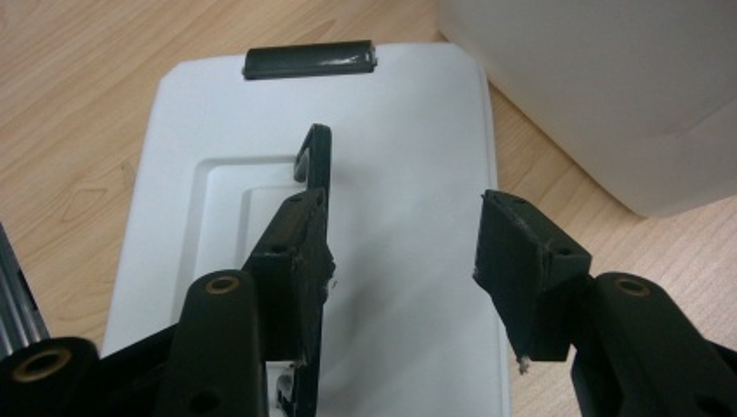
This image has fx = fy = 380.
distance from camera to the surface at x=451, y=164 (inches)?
6.8 inches

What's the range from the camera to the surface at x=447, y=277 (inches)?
6.3 inches

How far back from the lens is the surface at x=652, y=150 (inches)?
5.5 inches

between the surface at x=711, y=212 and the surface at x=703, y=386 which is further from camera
the surface at x=711, y=212

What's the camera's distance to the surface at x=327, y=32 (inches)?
9.1 inches

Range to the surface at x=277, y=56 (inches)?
7.7 inches

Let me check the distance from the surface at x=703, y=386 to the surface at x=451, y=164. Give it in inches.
5.2 inches

